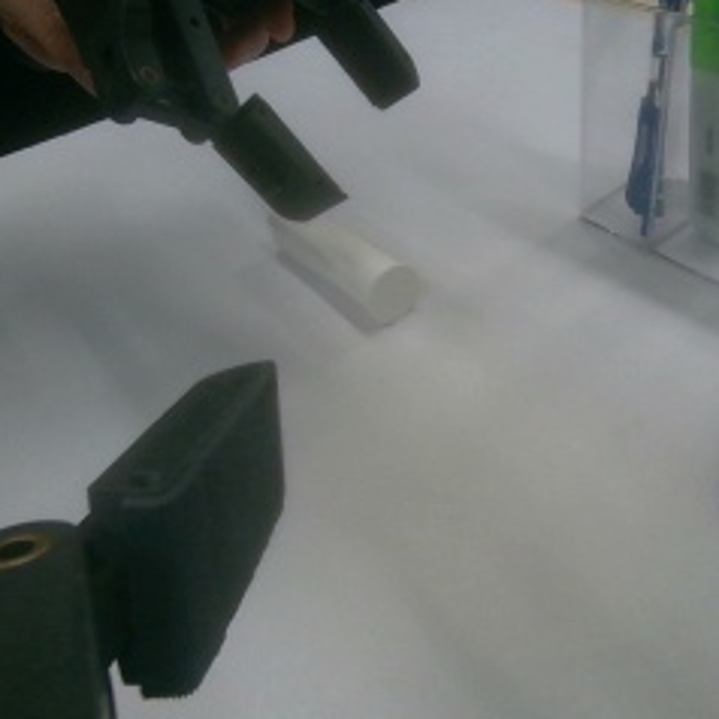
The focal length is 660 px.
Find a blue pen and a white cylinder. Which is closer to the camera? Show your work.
Blue pen: at (660, 104), depth ≈ 24.2 cm
White cylinder: at (324, 246), depth ≈ 28.6 cm
Depths: 24.2 < 28.6
Closer to the camera: blue pen
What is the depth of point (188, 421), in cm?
7.9
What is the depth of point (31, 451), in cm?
25.0
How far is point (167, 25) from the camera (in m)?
0.184
